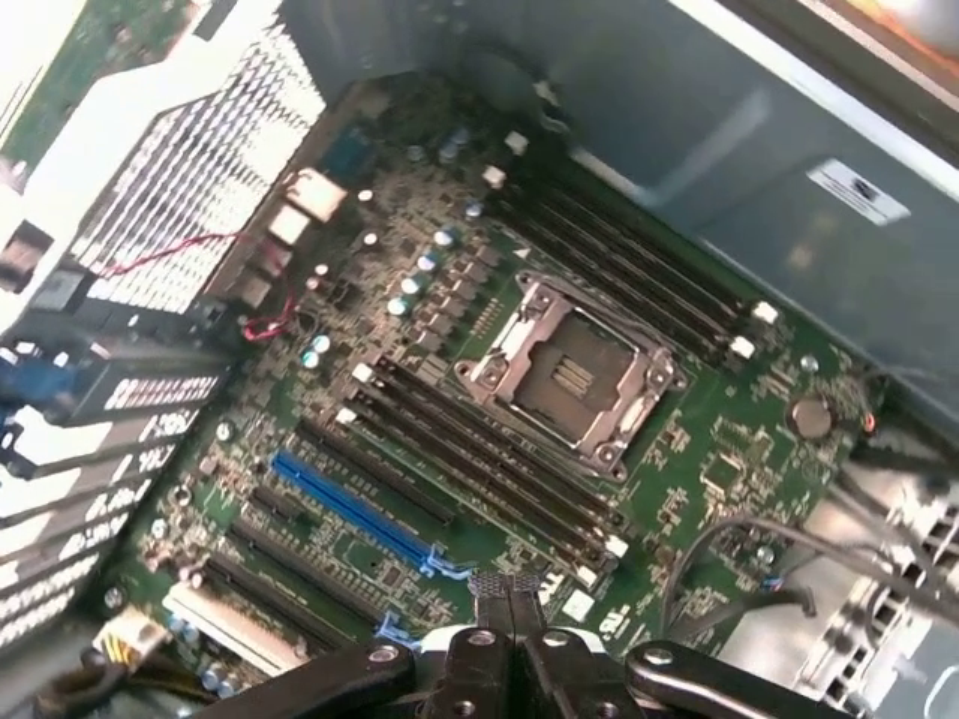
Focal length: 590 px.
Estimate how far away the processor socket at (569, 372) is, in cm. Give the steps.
True span ≈ 8.5 cm
Endpoints: (502, 333), (647, 418)
Span in pixels = sqrt((647 - 502)^2 + (418 - 333)^2) = 168 px
Depth = focal length * true span / span in pixels = 590 * 8.5 / 168 = 29.9 cm
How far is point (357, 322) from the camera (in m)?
0.301
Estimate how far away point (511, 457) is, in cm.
30.0
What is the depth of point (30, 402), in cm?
18.7
